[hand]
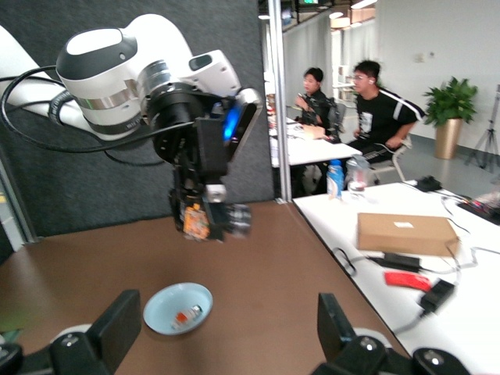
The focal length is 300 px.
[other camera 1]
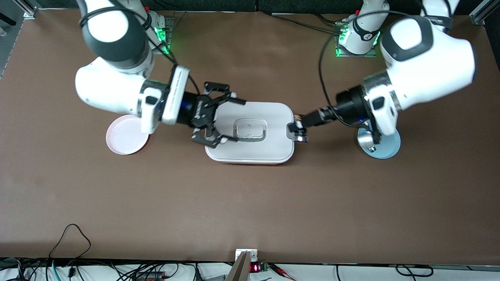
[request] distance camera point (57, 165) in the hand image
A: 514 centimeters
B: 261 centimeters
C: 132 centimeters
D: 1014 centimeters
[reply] C
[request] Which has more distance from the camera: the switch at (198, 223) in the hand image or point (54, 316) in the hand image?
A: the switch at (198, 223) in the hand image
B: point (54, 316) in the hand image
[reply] B
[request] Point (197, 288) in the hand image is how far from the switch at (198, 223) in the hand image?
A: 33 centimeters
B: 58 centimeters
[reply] B
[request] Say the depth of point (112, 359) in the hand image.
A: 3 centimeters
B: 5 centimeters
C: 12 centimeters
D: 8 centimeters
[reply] C
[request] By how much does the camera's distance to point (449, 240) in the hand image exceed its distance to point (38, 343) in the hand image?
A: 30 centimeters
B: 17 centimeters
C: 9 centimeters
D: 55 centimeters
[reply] B
